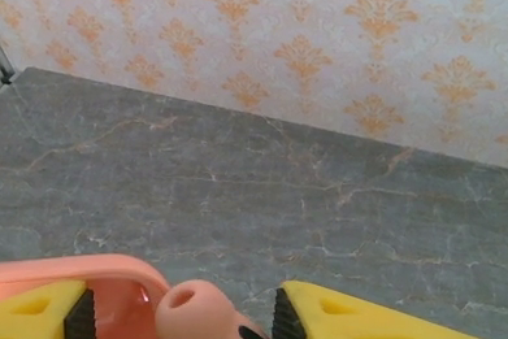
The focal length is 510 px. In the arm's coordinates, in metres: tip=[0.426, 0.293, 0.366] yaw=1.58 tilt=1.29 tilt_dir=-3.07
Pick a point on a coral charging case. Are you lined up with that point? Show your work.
Coral charging case: pixel (129, 290)
Where the gripper would land if lowered straight down: (183, 304)
Gap right in the image ≈ -0.010 m
Gap up in the image ≈ 0.002 m
Image right, in the arm's axes = (cos(yaw), sin(yaw)) = (cos(1.58), sin(1.58)) = (-0.009, 1.000)
Image up, in the arm's axes = (-sin(yaw), cos(yaw)) = (-1.000, -0.009)
Move = gap right × image right + gap up × image up = -0.010 × (-0.009, 1.000) + 0.002 × (-1.000, -0.009) = (-0.002, -0.010) m
Target = tip + move = (0.426, 0.293) + (-0.002, -0.010) = (0.424, 0.283) m
Distance to move = √((-0.002)² + (-0.010)²) = 0.010 m
Lined up (within 0.02 m)? 0.010 < 0.02, so yes
